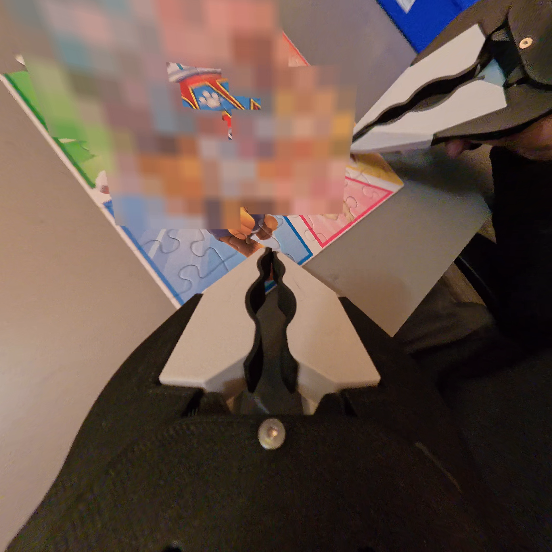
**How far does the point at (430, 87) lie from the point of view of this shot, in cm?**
17.2 cm

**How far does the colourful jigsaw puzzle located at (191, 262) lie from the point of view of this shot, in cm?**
14.4 cm

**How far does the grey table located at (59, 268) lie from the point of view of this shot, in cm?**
12.1 cm

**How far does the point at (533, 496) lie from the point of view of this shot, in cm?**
12.5 cm

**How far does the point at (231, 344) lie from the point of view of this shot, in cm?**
7.5 cm

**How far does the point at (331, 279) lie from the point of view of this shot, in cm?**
17.3 cm

